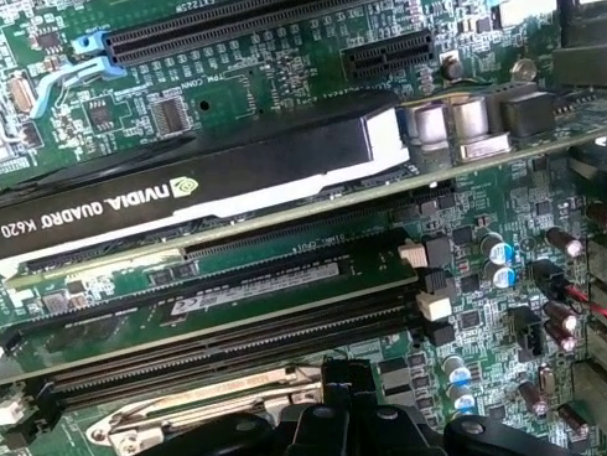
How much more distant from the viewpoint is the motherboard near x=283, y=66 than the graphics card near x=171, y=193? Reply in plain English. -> Approximately 0.061 metres.
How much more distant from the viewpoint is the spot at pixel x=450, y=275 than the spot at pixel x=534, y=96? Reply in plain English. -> Approximately 0.078 metres.
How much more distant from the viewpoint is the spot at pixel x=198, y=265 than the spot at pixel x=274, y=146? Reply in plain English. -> Approximately 0.083 metres.
